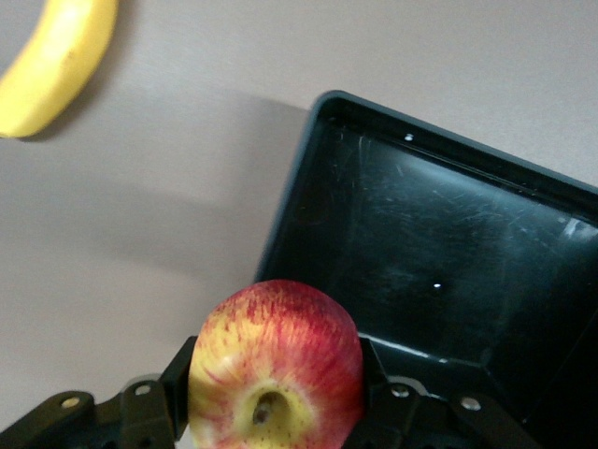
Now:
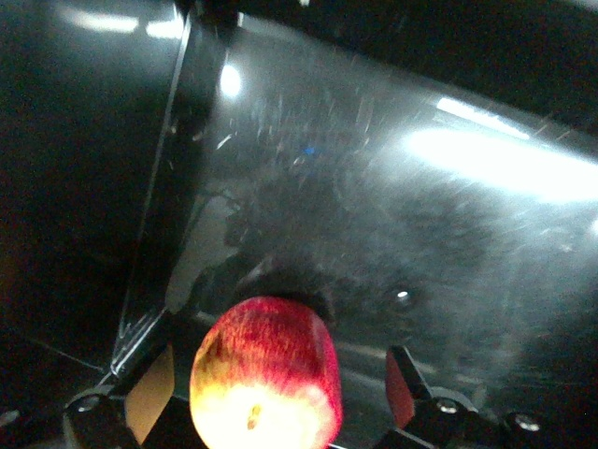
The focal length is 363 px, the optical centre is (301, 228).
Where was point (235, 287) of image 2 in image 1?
[335, 281]
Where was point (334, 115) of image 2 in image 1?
[401, 183]
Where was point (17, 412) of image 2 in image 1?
on the gripper
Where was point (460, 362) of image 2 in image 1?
[468, 326]
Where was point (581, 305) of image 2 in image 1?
[539, 292]
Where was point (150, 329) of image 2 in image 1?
hidden
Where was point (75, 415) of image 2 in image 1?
on the gripper
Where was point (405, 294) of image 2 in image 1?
[437, 285]
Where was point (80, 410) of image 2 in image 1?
on the gripper
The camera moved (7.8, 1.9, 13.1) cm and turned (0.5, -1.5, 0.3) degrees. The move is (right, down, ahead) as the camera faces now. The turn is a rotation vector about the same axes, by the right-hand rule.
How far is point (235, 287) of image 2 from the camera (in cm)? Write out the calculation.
In image 1: (335, 281)
Lens distortion: small
Corrected for the turn = (335, 281) rotated by (-0.5, 1.5, -0.3) degrees = (345, 284)
Shift in x = 345 − 235 = 110 px
Pixels from centre = 345 − 301 = 44 px
Depth = (focal length × move right − pixels from centre × move ahead) ÷ shift = (363 × 7.8 − 44 × 13.1) ÷ 110 = (2831.4 − 576.4) ÷ 110 = 2255 ÷ 110 = 20.5 cm
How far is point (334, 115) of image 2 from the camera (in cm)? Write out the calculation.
In image 1: (401, 183)
Lens distortion: small
Corrected for the turn = (401, 183) rotated by (-0.5, 1.5, -0.3) degrees = (411, 185)
Shift in x = 411 − 334 = 77 px
Pixels from centre = 411 − 301 = 110 px
Depth = (focal length × move right − pixels from centre × move ahead) ÷ shift = (363 × 7.8 − 110 × 13.1) ÷ 77 = (2831.4 − 1441) ÷ 77 = 1390.4 ÷ 77 = 18.1 cm
